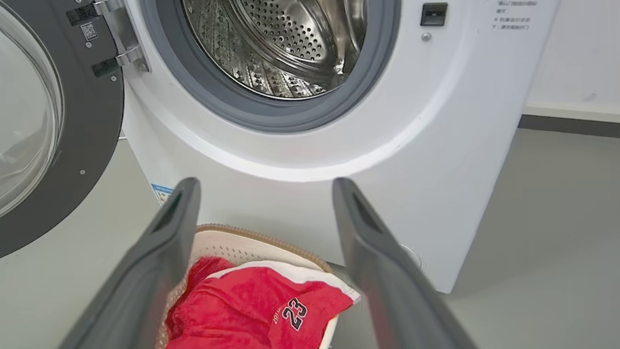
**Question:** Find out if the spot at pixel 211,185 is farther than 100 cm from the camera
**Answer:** No

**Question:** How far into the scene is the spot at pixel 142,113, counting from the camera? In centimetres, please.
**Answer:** 55.0

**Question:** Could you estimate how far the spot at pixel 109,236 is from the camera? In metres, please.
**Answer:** 0.779

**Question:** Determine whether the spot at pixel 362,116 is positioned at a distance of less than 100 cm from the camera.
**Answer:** Yes

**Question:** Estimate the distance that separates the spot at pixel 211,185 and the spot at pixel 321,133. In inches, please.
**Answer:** 9.9

